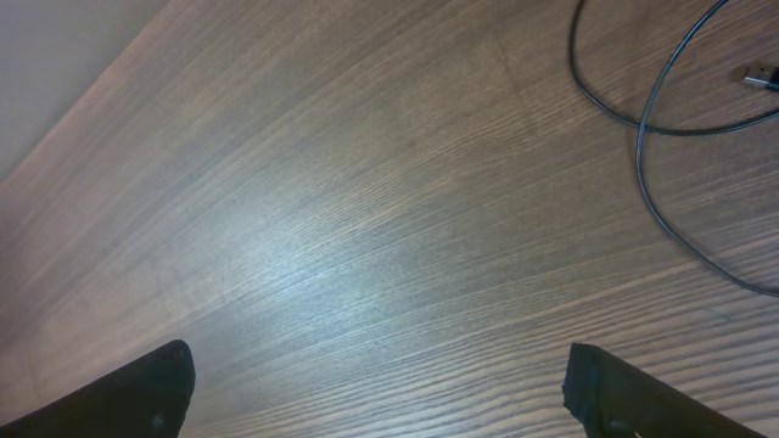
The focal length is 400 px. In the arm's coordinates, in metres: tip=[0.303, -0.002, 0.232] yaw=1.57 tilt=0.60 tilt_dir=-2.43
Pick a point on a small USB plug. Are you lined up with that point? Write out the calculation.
Small USB plug: pixel (761, 77)
Spot straight below the gripper: (511, 265)
Offset right in the image ≈ 0.155 m
Offset up in the image ≈ 0.128 m
Image right, in the arm's axes = (cos(yaw), sin(yaw)) = (cos(1.57), sin(1.57)) = (0.001, 1.000)
Image up, in the arm's axes = (-sin(yaw), cos(yaw)) = (-1.000, 0.001)
Move = offset right · image right + offset up · image up = 0.155 · (0.001, 1.000) + 0.128 · (-1.000, 0.001) = (-0.128, 0.155) m
Goal = tip + move = (0.303, -0.002) + (-0.128, 0.155) = (0.175, 0.153) m
Length of the move = √((-0.128)² + 0.155²) = 0.201 m
Lined up (within 0.02 m)? 0.201 ≥ 0.02, so no
